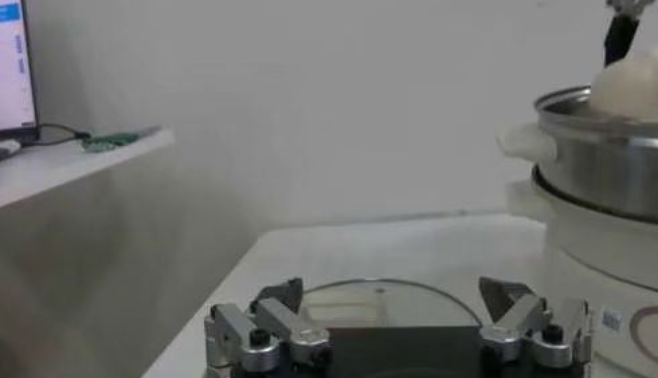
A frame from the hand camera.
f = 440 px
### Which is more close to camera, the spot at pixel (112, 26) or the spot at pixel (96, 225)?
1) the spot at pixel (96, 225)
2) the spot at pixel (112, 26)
2)

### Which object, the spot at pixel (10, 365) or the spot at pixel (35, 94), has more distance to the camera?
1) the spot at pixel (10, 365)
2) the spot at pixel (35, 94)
1)

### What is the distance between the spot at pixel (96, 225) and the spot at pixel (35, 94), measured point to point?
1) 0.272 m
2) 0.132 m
1)

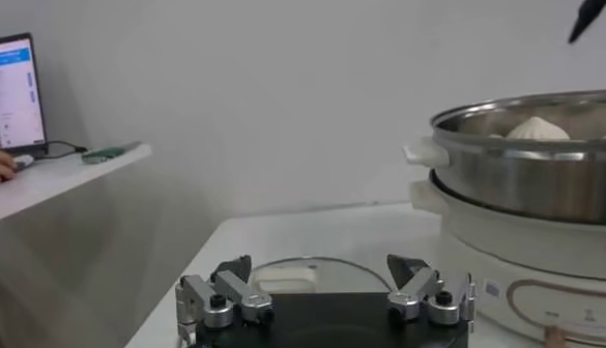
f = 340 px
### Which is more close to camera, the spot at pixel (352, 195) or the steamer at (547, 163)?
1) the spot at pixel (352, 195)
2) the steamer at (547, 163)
2)

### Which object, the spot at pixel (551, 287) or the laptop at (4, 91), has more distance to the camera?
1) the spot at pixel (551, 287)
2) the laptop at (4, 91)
2)

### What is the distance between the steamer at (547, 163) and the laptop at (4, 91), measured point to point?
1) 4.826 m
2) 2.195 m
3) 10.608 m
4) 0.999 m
4)

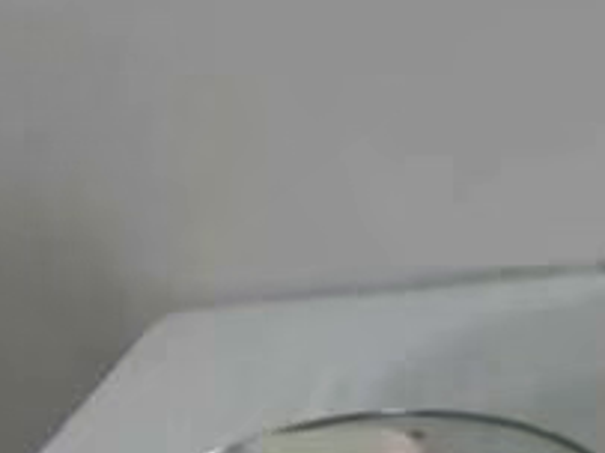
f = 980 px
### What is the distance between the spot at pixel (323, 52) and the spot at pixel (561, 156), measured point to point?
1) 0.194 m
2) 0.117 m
1)

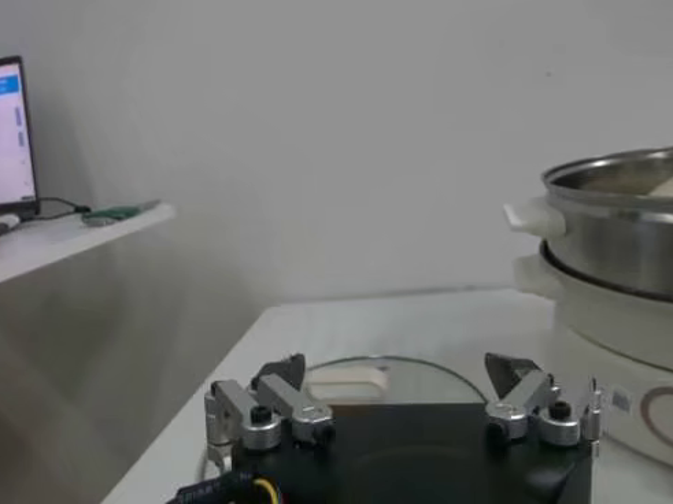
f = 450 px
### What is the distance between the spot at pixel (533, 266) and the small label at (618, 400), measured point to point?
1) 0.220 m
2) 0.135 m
2)

